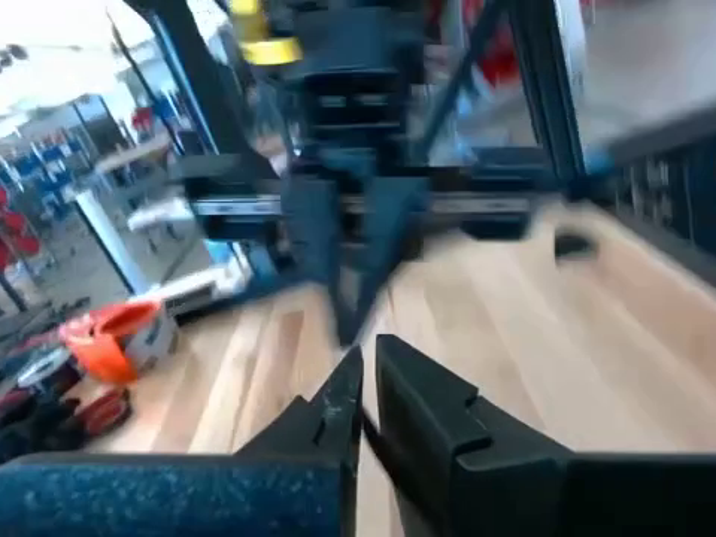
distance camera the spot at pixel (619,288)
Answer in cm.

37.5 cm

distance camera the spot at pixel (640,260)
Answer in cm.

39.6 cm

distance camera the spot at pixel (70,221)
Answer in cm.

378.4 cm

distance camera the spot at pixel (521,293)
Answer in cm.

41.6 cm

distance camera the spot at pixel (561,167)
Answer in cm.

54.2 cm

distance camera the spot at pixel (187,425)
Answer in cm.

42.0 cm

